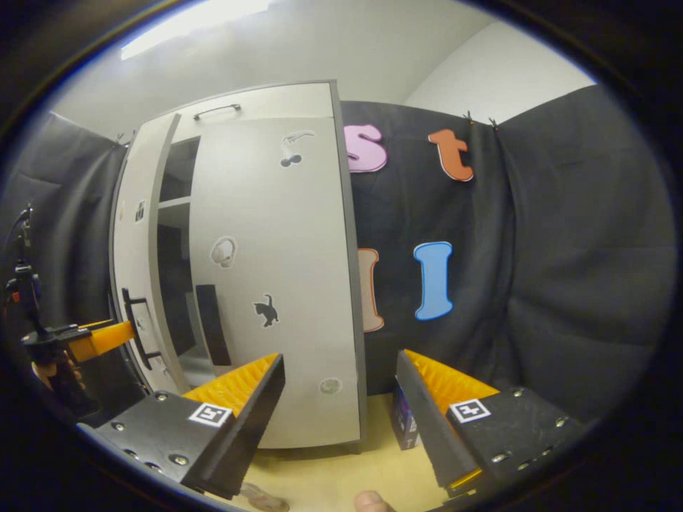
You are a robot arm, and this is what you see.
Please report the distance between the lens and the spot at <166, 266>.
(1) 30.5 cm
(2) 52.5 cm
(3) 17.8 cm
2
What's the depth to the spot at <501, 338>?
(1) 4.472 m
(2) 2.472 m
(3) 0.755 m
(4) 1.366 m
3
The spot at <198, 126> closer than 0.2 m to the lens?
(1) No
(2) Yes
1
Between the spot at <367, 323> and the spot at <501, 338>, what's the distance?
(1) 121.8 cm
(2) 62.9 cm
2
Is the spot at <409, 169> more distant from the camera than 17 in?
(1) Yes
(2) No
1
